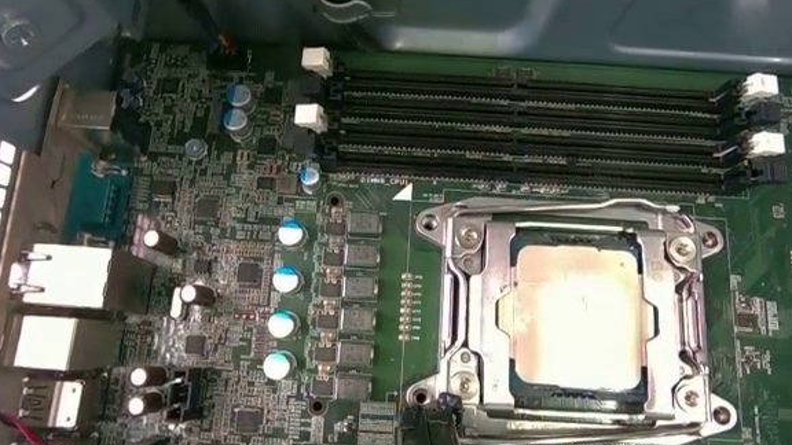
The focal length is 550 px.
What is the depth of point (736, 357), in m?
0.17
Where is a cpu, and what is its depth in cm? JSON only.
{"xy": [574, 313], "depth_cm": 17.0}
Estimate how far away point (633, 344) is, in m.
0.17
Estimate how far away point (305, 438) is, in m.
0.17
